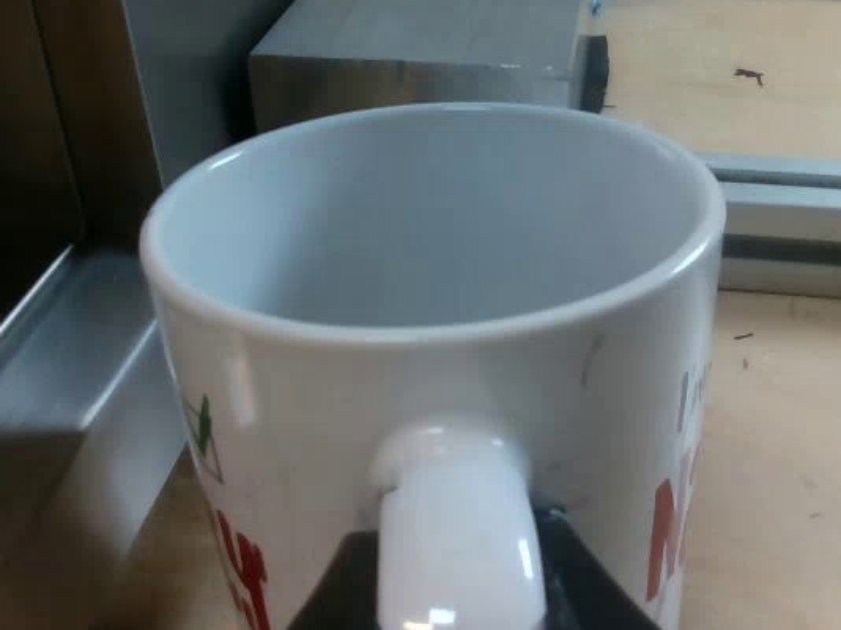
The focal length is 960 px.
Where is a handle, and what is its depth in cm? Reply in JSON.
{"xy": [462, 607], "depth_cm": 9.0}
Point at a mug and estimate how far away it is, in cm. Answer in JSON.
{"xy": [433, 312], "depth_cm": 17.9}
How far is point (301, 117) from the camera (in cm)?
23.4
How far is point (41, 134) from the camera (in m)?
0.200
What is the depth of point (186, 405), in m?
0.134
